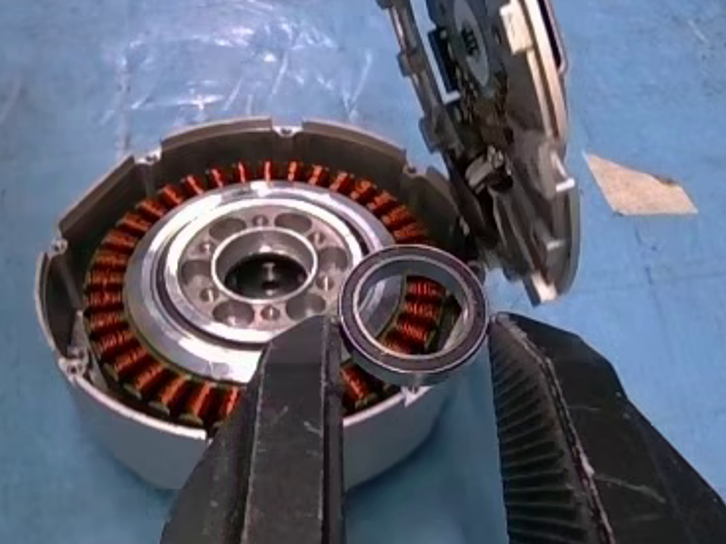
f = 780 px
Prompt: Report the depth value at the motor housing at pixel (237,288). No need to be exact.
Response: About 169 millimeters

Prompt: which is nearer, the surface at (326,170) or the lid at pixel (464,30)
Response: The lid at pixel (464,30)

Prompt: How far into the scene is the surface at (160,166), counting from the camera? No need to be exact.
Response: About 185 millimeters

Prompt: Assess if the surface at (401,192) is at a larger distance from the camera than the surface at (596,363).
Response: Yes

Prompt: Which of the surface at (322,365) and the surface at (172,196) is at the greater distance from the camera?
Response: The surface at (172,196)

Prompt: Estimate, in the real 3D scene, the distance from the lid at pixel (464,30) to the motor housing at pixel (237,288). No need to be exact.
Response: About 74 millimeters

